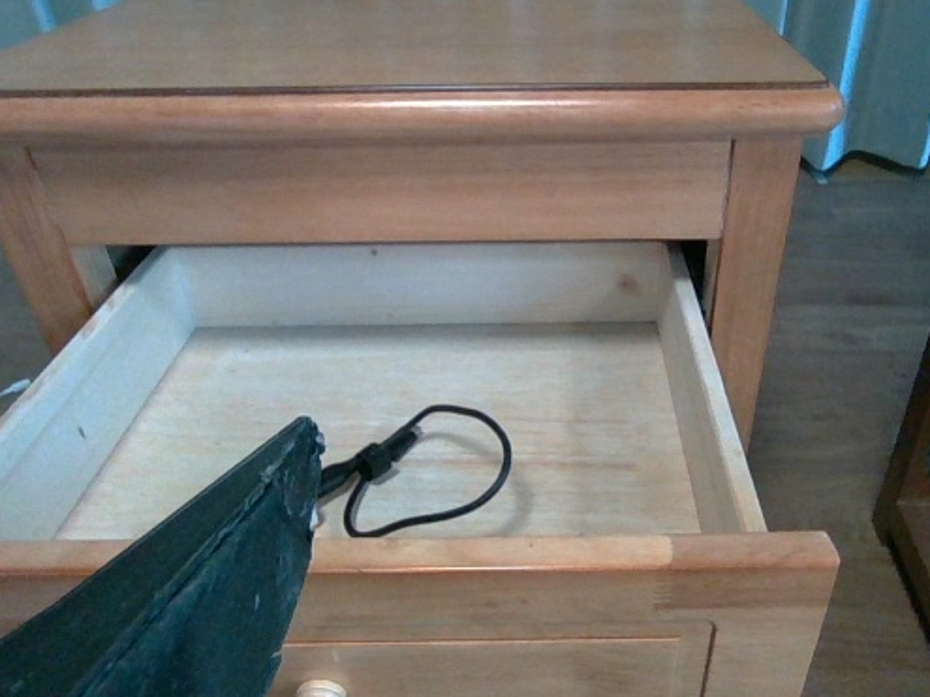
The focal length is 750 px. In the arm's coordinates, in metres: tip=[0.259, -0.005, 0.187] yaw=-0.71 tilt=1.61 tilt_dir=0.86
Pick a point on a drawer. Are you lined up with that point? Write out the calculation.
Drawer: at (513, 560)
Going straight down, the gripper lands: below the picture
Offset right in the picture: about -0.025 m
Offset up in the picture: about 0.096 m
Picture right, in the arm's axes = (cos(yaw), sin(yaw)) = (cos(-0.71), sin(-0.71)) = (0.758, -0.652)
Picture up, in the arm's axes = (-sin(yaw), cos(yaw)) = (0.652, 0.758)
Move = offset right * picture right + offset up * picture up = -0.025 * (0.758, -0.652) + 0.096 * (0.652, 0.758) = (0.044, 0.089) m
Goal = tip + move = (0.259, -0.005) + (0.044, 0.089) = (0.303, 0.084) m
Distance to move = sqrt(0.044^2 + 0.089^2) = 0.099 m
Lined up (within 0.02 m)? 0.099 >= 0.02, so no
